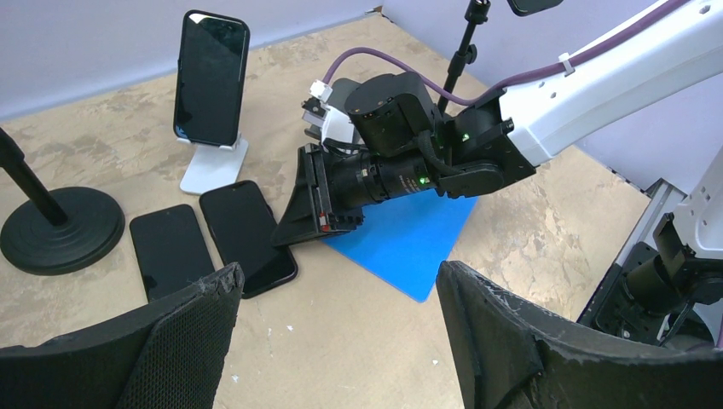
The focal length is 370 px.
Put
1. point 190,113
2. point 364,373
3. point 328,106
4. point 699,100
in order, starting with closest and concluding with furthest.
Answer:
point 364,373, point 328,106, point 190,113, point 699,100

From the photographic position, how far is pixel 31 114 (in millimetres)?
504

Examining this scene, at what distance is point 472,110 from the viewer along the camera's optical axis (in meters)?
0.338

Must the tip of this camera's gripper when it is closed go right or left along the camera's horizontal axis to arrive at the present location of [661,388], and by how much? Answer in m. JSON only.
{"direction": "right", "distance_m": 0.046}

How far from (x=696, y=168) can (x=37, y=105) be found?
1064 mm

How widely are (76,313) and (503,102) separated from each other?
1.502 ft

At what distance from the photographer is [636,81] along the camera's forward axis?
0.250 m

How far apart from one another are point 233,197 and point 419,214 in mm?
255

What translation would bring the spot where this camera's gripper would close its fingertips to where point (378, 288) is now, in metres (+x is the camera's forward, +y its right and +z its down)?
(0.298, 0.021, 0.073)

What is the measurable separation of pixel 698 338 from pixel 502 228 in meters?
0.282

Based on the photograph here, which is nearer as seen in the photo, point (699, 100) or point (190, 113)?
point (190, 113)

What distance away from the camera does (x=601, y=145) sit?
72.3 centimetres

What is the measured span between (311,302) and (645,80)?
0.364 m

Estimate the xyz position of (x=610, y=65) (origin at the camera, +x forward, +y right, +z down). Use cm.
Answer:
(25.1, 16.9, -9.9)

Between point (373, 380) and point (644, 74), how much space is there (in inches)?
13.92

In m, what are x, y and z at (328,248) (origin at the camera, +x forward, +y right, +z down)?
(0.467, -0.049, 0.051)

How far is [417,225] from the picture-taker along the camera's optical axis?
0.511 metres

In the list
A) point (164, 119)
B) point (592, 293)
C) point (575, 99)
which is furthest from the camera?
point (164, 119)

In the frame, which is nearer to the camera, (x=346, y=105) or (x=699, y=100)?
(x=346, y=105)

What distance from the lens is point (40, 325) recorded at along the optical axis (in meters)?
0.354

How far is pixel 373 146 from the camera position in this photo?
33.3 centimetres

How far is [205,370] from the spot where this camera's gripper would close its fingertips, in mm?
61

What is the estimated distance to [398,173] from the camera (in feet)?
1.175

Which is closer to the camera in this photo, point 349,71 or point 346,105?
point 346,105

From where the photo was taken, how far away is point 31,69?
496 millimetres

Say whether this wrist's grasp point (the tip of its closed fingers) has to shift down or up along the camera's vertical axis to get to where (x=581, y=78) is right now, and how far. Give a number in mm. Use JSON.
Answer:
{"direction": "up", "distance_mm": 119}

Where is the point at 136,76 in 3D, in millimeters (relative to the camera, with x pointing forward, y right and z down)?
(602, -382, -219)
